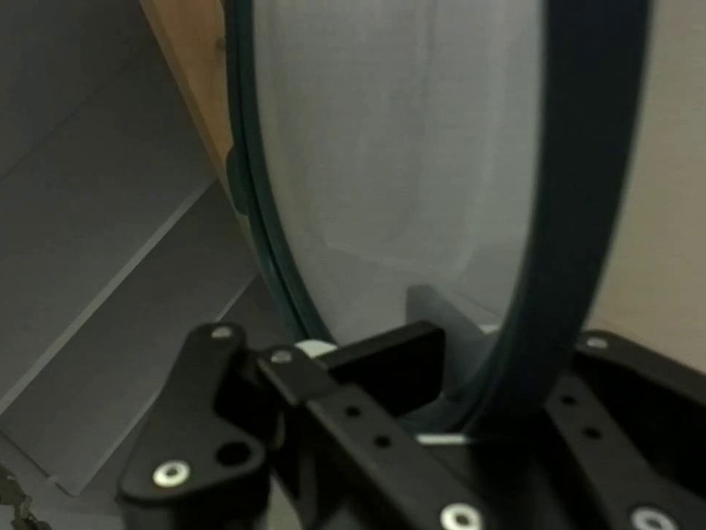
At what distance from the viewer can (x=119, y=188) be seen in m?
0.646

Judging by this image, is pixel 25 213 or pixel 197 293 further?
pixel 197 293

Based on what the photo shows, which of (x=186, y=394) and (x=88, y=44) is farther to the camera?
(x=88, y=44)

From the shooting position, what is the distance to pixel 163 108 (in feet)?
2.307

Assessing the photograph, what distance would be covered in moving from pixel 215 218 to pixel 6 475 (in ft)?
1.593

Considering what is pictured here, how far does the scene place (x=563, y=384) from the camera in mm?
105

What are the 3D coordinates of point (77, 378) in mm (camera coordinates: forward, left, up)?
(771, 402, -166)

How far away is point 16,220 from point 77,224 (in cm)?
7.6

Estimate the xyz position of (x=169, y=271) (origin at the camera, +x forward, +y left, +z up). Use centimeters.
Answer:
(85.7, 29.6, -1.0)

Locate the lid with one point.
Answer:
[401,148]

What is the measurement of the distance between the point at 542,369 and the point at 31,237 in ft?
2.172

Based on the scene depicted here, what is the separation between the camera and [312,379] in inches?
4.34

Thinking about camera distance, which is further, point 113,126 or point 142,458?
point 113,126

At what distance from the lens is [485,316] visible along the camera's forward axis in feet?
0.391

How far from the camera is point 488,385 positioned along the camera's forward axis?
0.336 ft

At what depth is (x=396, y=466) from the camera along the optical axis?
0.084 m

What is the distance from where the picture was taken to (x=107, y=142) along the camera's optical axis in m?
0.676

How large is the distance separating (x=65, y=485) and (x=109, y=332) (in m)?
0.217
